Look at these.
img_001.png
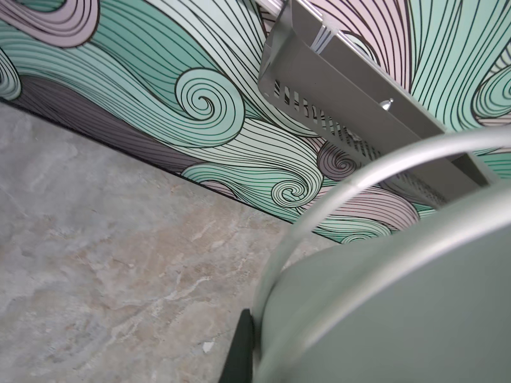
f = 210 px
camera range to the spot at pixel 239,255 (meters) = 0.501
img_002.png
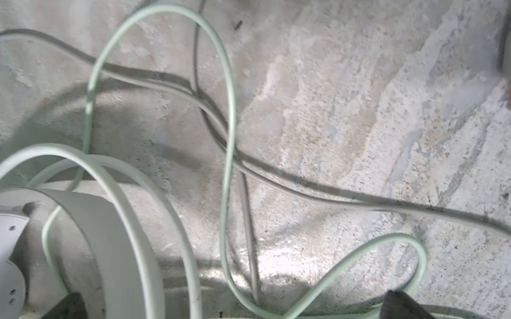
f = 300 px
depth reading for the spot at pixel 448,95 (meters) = 0.165
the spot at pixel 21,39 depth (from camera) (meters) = 0.190
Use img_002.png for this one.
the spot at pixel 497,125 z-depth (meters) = 0.166
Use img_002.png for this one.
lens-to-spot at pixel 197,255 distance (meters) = 0.208
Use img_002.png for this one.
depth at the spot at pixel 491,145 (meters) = 0.169
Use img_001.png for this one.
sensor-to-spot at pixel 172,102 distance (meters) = 0.421
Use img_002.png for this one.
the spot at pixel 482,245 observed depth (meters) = 0.182
